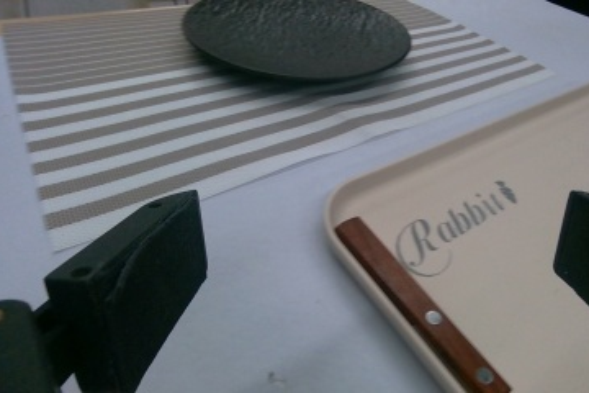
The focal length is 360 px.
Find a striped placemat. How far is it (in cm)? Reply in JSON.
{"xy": [149, 126], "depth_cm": 23.4}
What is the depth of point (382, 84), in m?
0.314
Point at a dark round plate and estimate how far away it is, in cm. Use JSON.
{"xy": [305, 40], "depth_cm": 34.2}
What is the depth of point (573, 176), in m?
0.246
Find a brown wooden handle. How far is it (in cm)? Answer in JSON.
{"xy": [463, 361], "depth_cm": 13.5}
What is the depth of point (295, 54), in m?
0.317
